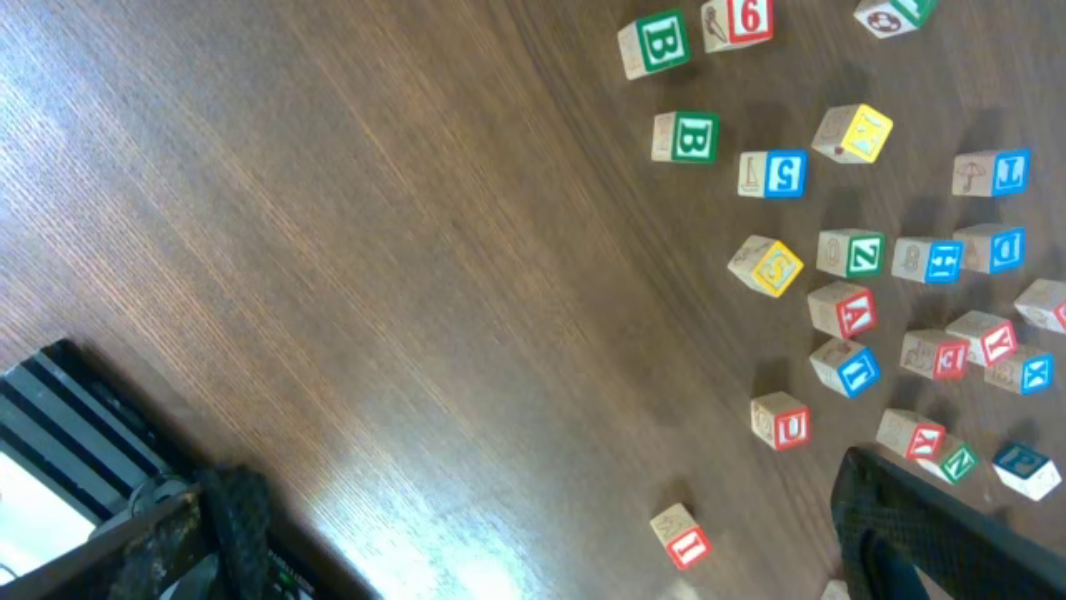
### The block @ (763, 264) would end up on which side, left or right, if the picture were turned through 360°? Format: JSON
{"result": "right"}

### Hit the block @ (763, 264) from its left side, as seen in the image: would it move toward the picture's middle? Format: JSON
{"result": "no"}

